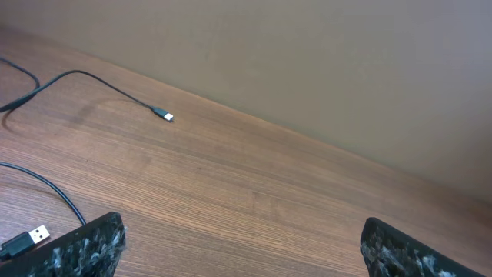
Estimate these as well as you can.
How far must the jaws travel forward to reach the level of the small plug located at (164, 115)? A rough figure will do. Roughly 37cm.
distance gripper fingertips→the USB plug located at (32, 235)? A rough figure will do. 23cm, roughly.
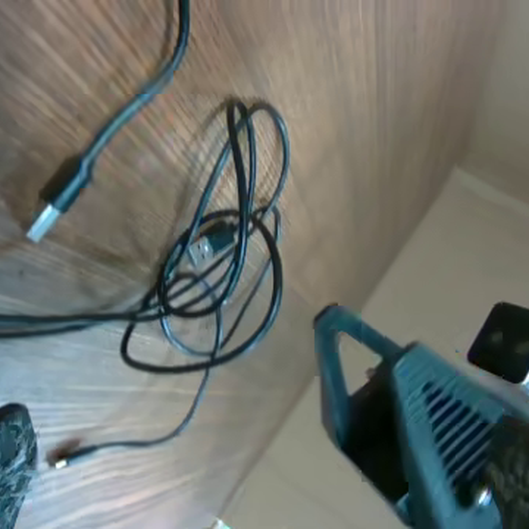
How far must the jaws travel forward to reach the level of the knot located at (224, 257)? A rough figure will do. Roughly 20cm.
distance gripper fingertips→the plug located at (60, 202)? A rough figure will do. 12cm, roughly.
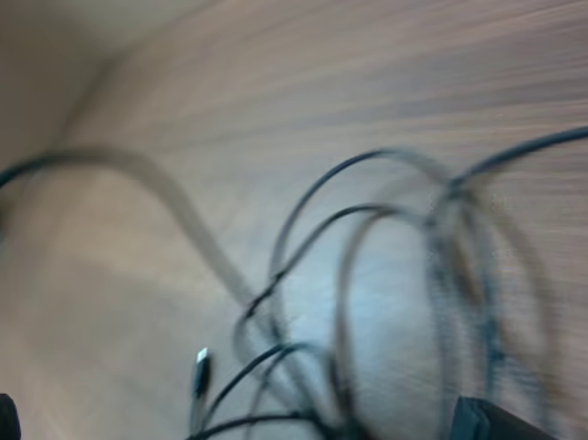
How far must the jaws travel forward to reach the level of the small plug located at (201, 373)? A rough figure will do. Roughly 16cm.
